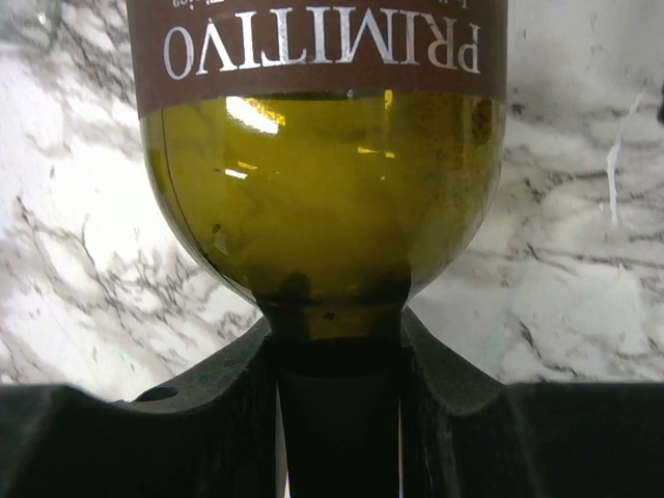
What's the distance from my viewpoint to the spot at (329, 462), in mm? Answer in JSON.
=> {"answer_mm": 100}
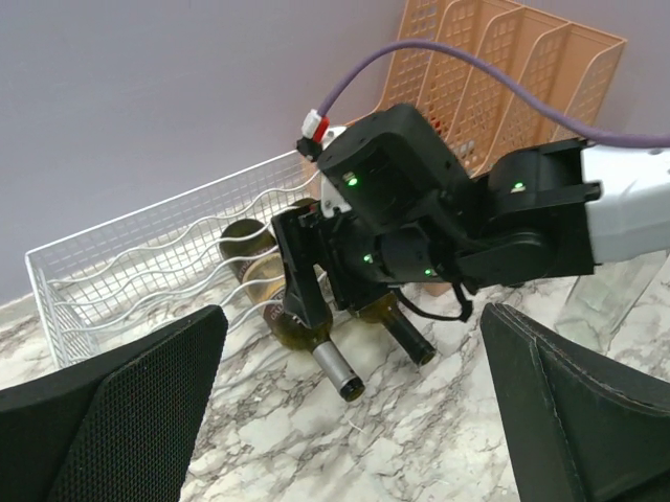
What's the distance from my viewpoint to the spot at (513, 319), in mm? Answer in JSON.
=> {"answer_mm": 121}
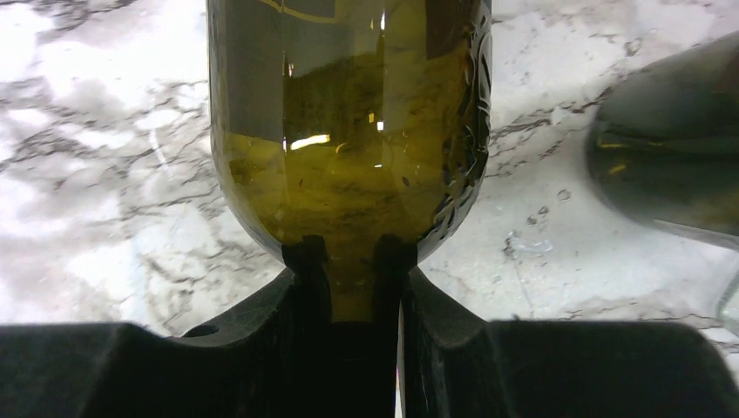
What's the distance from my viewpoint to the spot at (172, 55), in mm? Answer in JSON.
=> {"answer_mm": 180}
